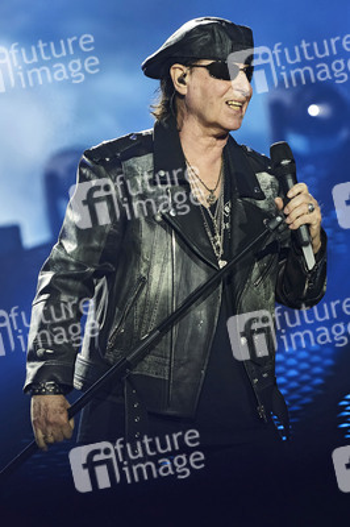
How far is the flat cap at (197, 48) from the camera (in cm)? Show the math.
Edges: (141, 64), (253, 39)
Actual size ~ 22.9 cm
Apparent size = sqrt((253 - 141)**2 + (64 - 39)**2) = 115 px
Focal length ~ 2740 px
Depth = focal length * actual size / apparent size = 2740 * 22.9 / 115 = 545.6 cm
